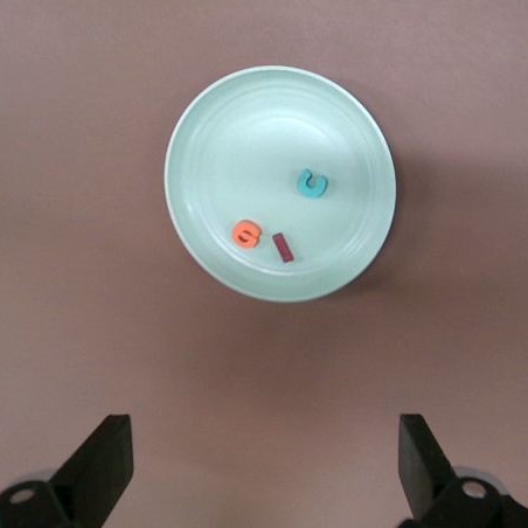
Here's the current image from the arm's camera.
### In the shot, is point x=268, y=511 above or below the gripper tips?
Below

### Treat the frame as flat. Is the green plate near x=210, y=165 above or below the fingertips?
Above

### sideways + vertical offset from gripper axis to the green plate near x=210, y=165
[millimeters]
Left: 64 mm and up: 118 mm

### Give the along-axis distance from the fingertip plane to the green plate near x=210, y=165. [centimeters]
Roughly 24.1 cm

